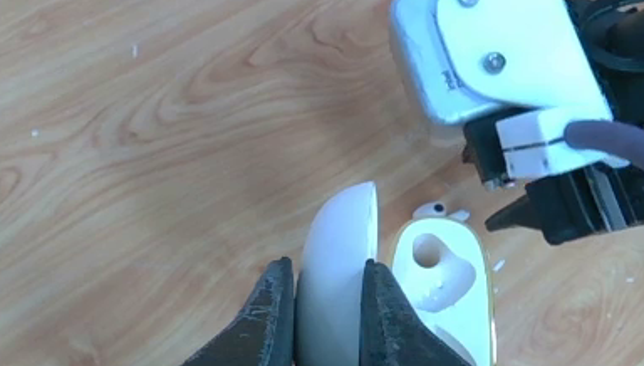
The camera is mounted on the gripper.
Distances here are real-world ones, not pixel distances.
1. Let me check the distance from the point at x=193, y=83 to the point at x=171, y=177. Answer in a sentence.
A straight line from the point at x=193, y=83 to the point at x=171, y=177 would be 5.1 cm long.
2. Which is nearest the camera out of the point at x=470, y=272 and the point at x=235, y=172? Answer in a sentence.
From the camera's viewpoint, the closer of the point at x=470, y=272 and the point at x=235, y=172 is the point at x=470, y=272.
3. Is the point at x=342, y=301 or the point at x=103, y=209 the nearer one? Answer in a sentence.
Between the point at x=103, y=209 and the point at x=342, y=301, the nearer to the camera turns out to be the point at x=342, y=301.
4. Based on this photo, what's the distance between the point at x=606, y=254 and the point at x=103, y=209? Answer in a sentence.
The distance from the point at x=606, y=254 to the point at x=103, y=209 is 26.9 cm.
